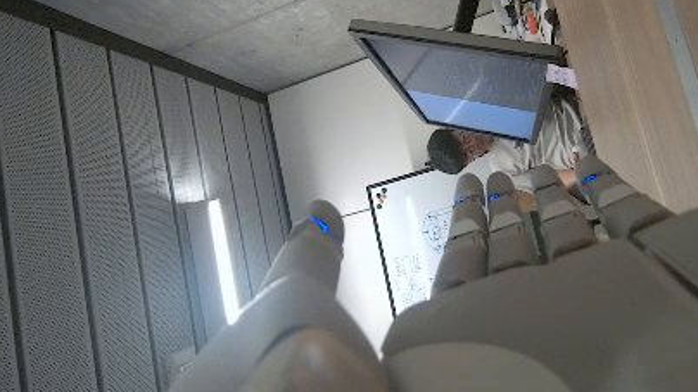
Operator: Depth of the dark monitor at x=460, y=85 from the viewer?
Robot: Approximately 0.79 m.
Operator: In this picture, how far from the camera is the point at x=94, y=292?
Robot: Approximately 1.53 m.
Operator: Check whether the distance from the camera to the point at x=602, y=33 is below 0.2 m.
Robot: No.
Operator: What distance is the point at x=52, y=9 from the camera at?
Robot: Approximately 1.63 m.
